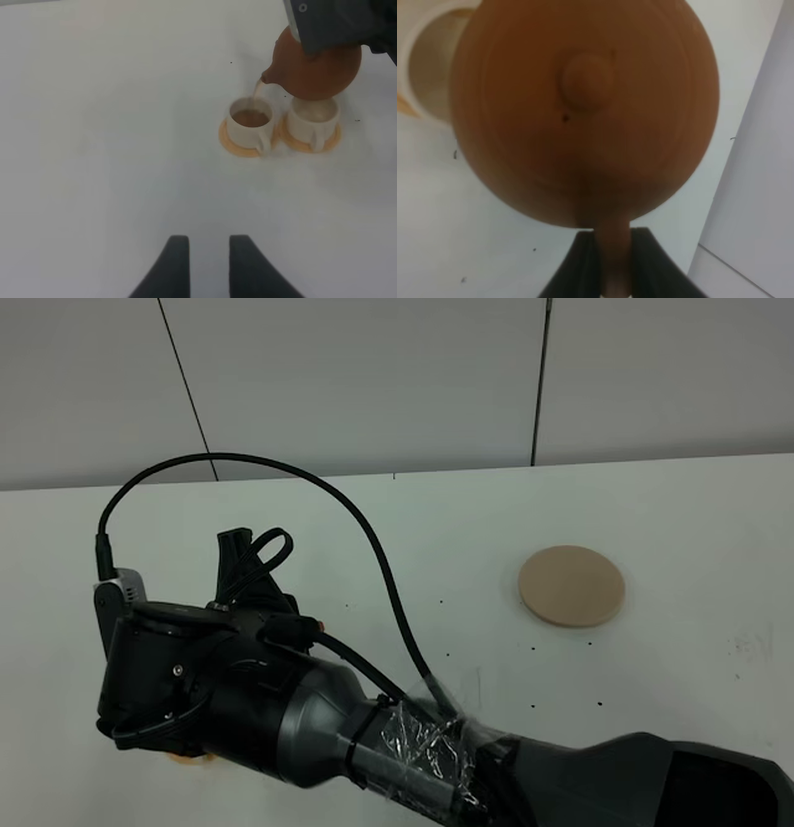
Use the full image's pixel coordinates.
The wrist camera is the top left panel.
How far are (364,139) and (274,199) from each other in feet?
0.271

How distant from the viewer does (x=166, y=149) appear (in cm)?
23.9

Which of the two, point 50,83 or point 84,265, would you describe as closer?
point 84,265

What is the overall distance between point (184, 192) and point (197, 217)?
2.0 cm

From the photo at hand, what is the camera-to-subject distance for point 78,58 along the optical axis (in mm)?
313

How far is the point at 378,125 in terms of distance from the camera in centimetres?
23.0

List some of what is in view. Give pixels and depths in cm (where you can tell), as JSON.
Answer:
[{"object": "orange saucer", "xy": [239, 147], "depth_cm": 22.6}, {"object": "brown teapot", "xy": [319, 68]}]

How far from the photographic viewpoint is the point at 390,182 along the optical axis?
0.671 ft

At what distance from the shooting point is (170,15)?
0.337 metres

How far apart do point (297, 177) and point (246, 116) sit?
0.057 m

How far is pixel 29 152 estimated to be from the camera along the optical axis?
0.825 ft

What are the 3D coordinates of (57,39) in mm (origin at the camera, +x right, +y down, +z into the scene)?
(-152, -103, 335)

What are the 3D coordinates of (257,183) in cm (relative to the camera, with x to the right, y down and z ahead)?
(4.2, 3.4, 21.4)

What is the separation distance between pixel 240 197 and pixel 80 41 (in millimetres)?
241

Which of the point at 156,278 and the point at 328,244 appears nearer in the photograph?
the point at 156,278

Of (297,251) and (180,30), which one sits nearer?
(297,251)

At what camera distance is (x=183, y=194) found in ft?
0.707

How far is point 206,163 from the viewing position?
8.96 inches
